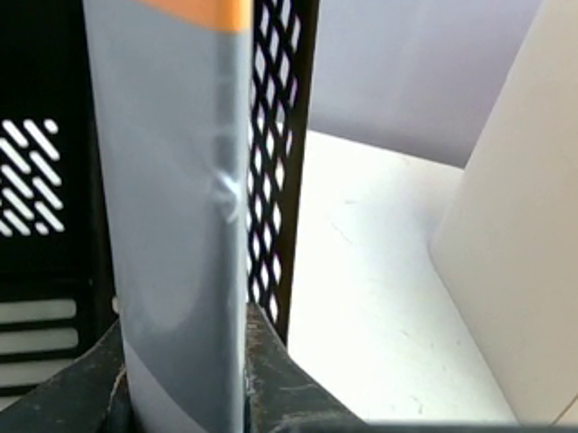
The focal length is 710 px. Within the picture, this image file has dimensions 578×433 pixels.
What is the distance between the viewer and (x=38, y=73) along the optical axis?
13.83 inches

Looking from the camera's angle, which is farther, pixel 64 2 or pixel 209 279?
pixel 64 2

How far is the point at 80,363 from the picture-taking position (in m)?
0.104

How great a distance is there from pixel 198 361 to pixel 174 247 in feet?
0.050

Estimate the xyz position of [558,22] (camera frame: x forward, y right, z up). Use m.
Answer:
(0.406, 0.147, 0.106)

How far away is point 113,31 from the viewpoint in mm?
69

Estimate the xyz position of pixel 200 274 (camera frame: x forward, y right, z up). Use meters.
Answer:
(0.076, -0.010, -0.006)

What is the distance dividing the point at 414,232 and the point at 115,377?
484mm

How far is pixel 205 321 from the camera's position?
0.080 meters

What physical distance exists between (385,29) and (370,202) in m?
0.136

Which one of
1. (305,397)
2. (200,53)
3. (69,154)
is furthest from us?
(69,154)

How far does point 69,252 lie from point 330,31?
0.277 meters

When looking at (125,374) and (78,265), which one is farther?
(78,265)

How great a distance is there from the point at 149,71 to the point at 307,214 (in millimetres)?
495

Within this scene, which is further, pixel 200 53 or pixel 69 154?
pixel 69 154

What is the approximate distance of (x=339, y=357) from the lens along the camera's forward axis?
469 millimetres

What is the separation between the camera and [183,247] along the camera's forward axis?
7.6 centimetres

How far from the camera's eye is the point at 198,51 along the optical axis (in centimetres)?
6.4

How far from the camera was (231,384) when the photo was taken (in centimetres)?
8.5

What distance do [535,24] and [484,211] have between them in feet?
0.397

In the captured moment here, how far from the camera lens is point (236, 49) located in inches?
2.51

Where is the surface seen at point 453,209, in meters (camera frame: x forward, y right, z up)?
(0.521, 0.117, 0.005)

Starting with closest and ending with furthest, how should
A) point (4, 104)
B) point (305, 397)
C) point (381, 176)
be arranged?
point (305, 397) < point (4, 104) < point (381, 176)
